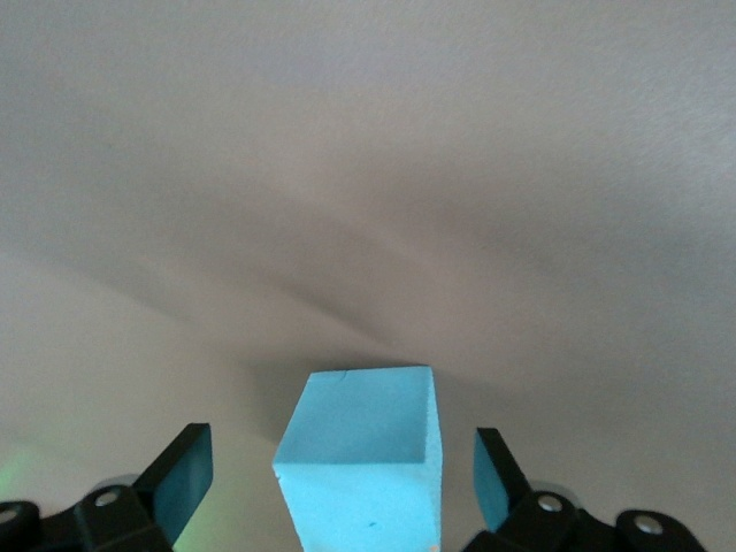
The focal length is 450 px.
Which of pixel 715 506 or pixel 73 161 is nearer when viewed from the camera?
pixel 73 161

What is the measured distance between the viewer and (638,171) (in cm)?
16.1

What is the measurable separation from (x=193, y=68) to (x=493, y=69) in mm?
110

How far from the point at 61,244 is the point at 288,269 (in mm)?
113

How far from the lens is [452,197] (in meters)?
0.175

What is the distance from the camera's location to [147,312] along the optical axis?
0.734ft

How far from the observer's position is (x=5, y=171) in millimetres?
199

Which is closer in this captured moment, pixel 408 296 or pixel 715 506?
pixel 408 296

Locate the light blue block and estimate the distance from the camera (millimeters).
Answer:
(362,460), 171 millimeters

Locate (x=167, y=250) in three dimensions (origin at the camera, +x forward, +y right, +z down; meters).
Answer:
(0.205, -0.094, -0.014)

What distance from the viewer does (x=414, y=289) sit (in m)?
0.196

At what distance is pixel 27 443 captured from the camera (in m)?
0.288

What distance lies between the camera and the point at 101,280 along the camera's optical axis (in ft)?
0.718

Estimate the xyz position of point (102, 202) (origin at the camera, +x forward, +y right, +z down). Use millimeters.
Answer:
(199, -121, -35)

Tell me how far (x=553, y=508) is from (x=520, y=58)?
13.7cm

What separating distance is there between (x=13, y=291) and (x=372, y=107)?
0.211m

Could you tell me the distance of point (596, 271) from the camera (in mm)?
180

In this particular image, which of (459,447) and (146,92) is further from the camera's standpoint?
(459,447)
